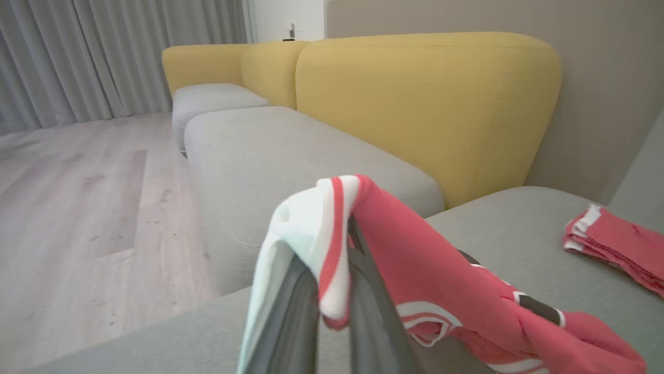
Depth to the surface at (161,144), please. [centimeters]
187.5
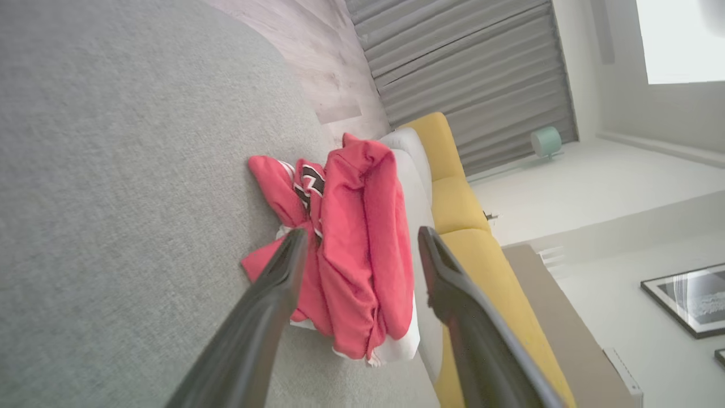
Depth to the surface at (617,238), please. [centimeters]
172.7
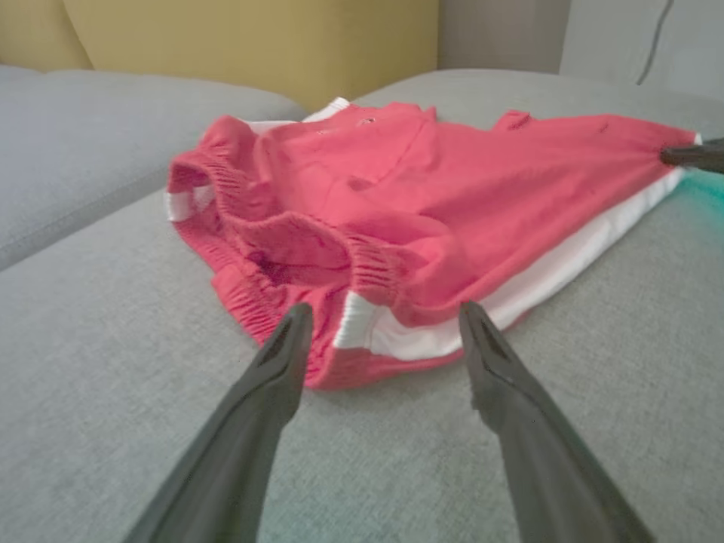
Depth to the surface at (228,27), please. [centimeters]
72.0
